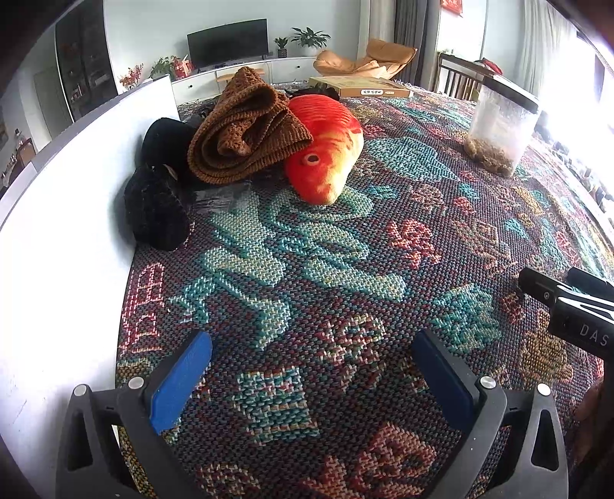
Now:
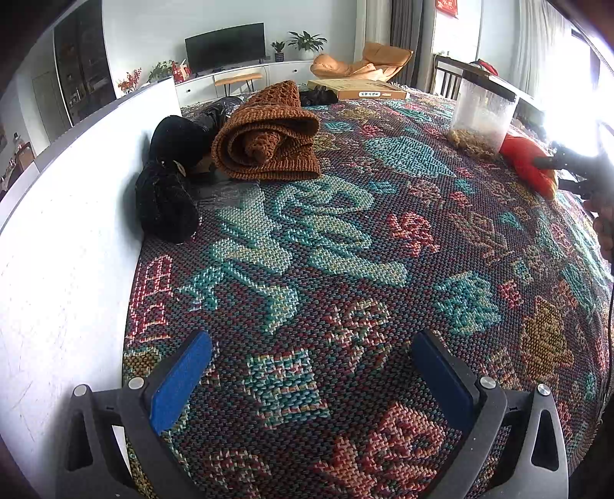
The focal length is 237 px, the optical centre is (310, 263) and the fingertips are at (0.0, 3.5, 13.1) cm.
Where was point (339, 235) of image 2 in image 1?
[335, 245]
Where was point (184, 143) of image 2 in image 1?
[175, 146]
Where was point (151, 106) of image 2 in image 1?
[146, 105]
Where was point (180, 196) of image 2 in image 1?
[167, 204]
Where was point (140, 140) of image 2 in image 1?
[133, 142]
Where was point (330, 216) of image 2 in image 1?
[327, 224]
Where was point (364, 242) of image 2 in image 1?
[362, 252]
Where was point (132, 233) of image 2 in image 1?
[124, 239]
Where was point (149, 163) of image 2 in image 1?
[139, 168]
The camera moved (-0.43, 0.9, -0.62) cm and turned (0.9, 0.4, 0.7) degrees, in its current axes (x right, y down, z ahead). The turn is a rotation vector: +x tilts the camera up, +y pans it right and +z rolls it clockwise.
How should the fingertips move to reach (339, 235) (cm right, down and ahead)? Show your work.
In image 1: (335, 245)
Lens distortion: small
Corrected for the turn = (335, 245) rotated by (-0.9, -0.4, -0.7) degrees = (333, 248)
Shift in y = 248 − 235 = 13 px
Pixels from centre = 248 − 263 = -15 px
Depth = (focal length × move down − pixels from centre × move ahead) ÷ shift = (237 × 0.9 − (-15) × (-0.62)) ÷ 13 = (213.3 − 9.3) ÷ 13 = 204 ÷ 13 = 15.7 cm
Right of the camera = (x − centre x) × depth ÷ focal length = (339 − 310) × 15.7 ÷ 237 = 1.9 cm
Down from the camera = (y − centre y) × depth ÷ focal length = (235 − 263) × 15.7 ÷ 237 = -1.9 cm
Offset = (right, down, depth) − fingertips = (1.9, -1.9, 15.7) − (0.0, 3.5, 13.1) = (1.9, -5.4, 2.6) cm
Between the fingers? no
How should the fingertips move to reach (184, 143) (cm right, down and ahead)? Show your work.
In image 1: (175, 146)
Lens distortion: too large to triangulate
Depth by eye ≈ 15.6 cm
Right of the camera ≈ -10.4 cm
Down from the camera ≈ -9.9 cm
Offset = (right, down, depth) − fingertips = (-10.4, -9.9, 15.6) − (0.0, 3.5, 13.1) = (-10.4, -13.4, 2.5) cm
Between the fingers? no
